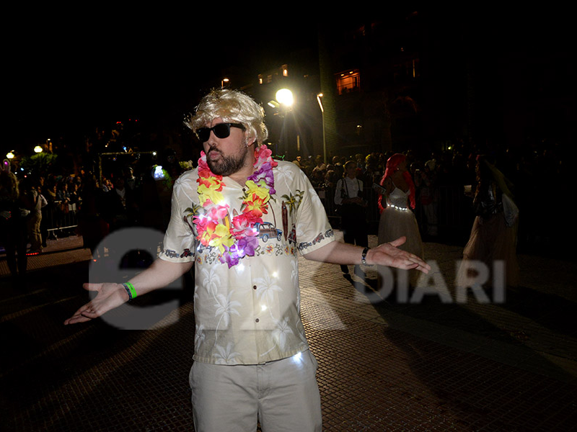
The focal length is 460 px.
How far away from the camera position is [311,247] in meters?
2.51

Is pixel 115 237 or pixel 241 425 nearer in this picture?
pixel 241 425

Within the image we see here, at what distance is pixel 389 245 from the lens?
2.47 meters

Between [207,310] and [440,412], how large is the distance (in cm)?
234

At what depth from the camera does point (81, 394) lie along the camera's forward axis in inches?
165

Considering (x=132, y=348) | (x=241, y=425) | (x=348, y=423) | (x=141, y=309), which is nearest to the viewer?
(x=241, y=425)

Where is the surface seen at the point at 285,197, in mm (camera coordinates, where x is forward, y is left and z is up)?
(2443, 14, 98)

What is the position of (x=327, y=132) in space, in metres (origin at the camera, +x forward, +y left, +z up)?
(20.09, -1.69, 3.69)

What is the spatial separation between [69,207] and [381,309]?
14221 millimetres

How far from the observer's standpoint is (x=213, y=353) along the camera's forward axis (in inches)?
87.6

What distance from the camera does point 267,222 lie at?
237 centimetres

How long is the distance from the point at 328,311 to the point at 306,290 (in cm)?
117

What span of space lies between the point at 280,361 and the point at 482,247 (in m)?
5.77

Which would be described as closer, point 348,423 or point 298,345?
point 298,345

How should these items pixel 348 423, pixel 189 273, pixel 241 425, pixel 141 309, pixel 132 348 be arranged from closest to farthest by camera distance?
pixel 241 425
pixel 348 423
pixel 132 348
pixel 141 309
pixel 189 273

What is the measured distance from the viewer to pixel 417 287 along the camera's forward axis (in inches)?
279

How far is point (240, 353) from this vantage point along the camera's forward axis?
86.4 inches

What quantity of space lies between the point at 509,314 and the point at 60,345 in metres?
5.54

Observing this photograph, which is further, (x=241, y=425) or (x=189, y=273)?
(x=189, y=273)

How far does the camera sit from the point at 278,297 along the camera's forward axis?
229 centimetres

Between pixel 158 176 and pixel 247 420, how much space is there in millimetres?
7095

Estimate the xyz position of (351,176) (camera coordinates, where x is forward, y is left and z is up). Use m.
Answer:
(8.42, -1.16, 0.72)

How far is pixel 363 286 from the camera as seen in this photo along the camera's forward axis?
7.37 metres
